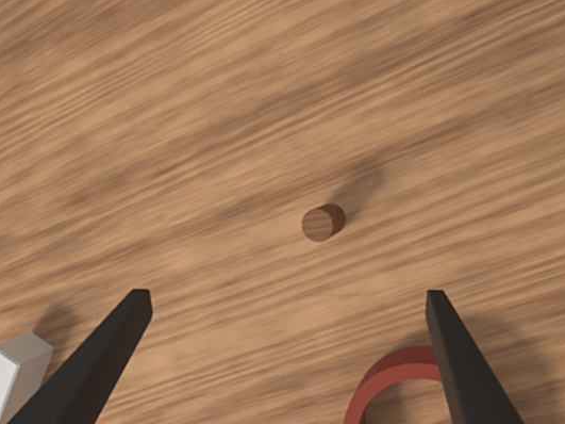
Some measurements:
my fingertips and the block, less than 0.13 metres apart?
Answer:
no
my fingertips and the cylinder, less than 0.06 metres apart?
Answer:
no
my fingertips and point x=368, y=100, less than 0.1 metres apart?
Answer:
no
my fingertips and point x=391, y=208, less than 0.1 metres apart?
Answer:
no
